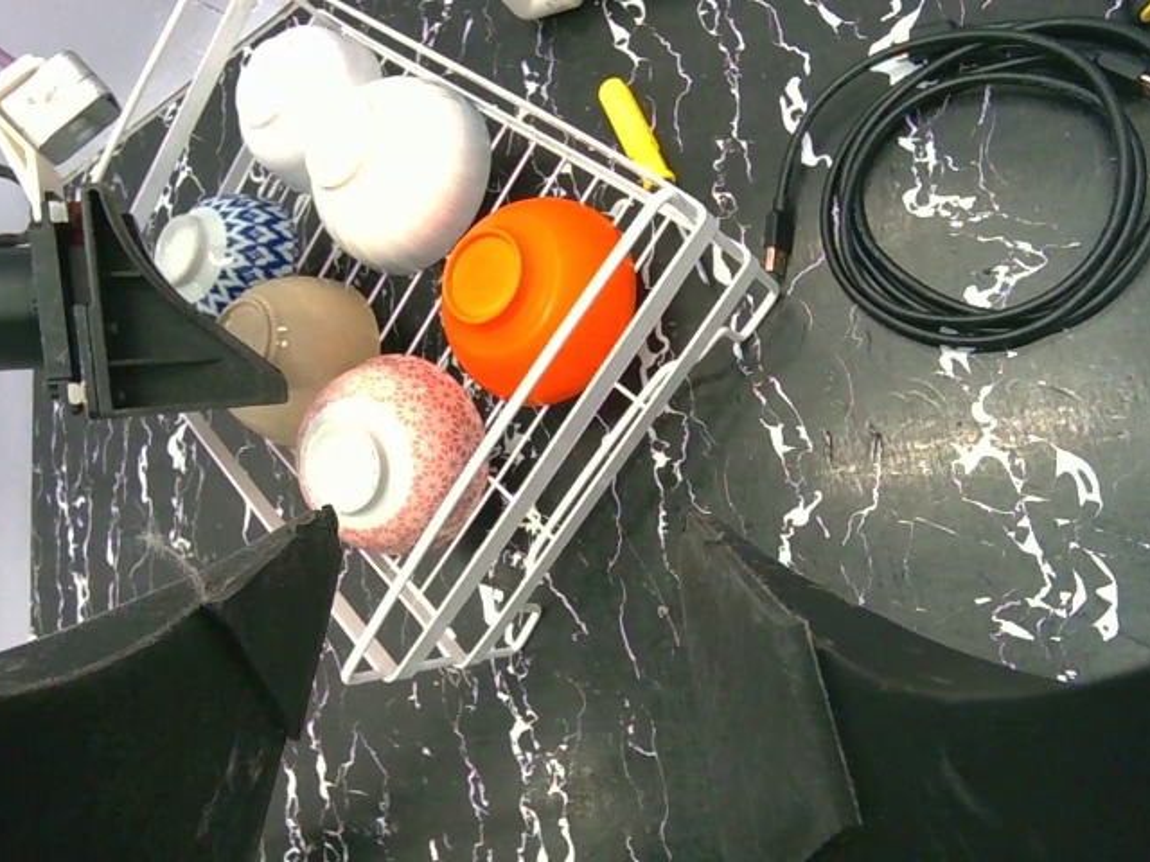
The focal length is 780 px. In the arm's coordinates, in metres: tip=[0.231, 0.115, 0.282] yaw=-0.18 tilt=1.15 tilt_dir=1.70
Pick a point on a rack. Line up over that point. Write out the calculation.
Rack: pixel (450, 615)
Going straight down, the gripper lands at: (846, 558)
Gap right in the picture ≈ -0.154 m
Gap up in the picture ≈ -0.024 m
Picture right, in the arm's axes = (cos(yaw), sin(yaw)) = (cos(-0.18), sin(-0.18)) = (0.984, -0.179)
Picture up, in the arm's axes = (-sin(yaw), cos(yaw)) = (0.179, 0.984)
Move = gap right * picture right + gap up * picture up = -0.154 * (0.984, -0.179) + (-0.024) * (0.179, 0.984) = (-0.156, 0.004) m
New position = tip + move = (0.231, 0.115) + (-0.156, 0.004) = (0.075, 0.119) m
Distance to move = sqrt((-0.156)^2 + 0.004^2) = 0.156 m
Lined up before moving (within 0.02 m)? 0.156 >= 0.02, so no
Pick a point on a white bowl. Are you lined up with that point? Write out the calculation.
White bowl: pixel (398, 160)
Going straight down, the gripper lands at: (846, 558)
Gap right in the picture ≈ -0.194 m
Gap up in the picture ≈ 0.219 m
Picture right, in the arm's axes = (cos(yaw), sin(yaw)) = (cos(-0.18), sin(-0.18)) = (0.984, -0.179)
Picture up, in the arm's axes = (-sin(yaw), cos(yaw)) = (0.179, 0.984)
Move = gap right * picture right + gap up * picture up = -0.194 * (0.984, -0.179) + 0.219 * (0.179, 0.984) = (-0.152, 0.250) m
New position = tip + move = (0.231, 0.115) + (-0.152, 0.250) = (0.079, 0.365) m
Distance to move = sqrt((-0.152)^2 + 0.250^2) = 0.293 m
Lined up (within 0.02 m)? 0.293 >= 0.02, so no
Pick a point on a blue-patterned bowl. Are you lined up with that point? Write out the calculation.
Blue-patterned bowl: pixel (227, 246)
Going straight down, the gripper lands at: (846, 558)
Gap right in the picture ≈ -0.357 m
Gap up in the picture ≈ 0.214 m
Picture right, in the arm's axes = (cos(yaw), sin(yaw)) = (cos(-0.18), sin(-0.18)) = (0.984, -0.179)
Picture up, in the arm's axes = (-sin(yaw), cos(yaw)) = (0.179, 0.984)
Move = gap right * picture right + gap up * picture up = -0.357 * (0.984, -0.179) + 0.214 * (0.179, 0.984) = (-0.313, 0.274) m
New position = tip + move = (0.231, 0.115) + (-0.313, 0.274) = (-0.082, 0.389) m
Distance to move = sqrt((-0.313)^2 + 0.274^2) = 0.416 m
Lined up (within 0.02 m)? 0.416 >= 0.02, so no
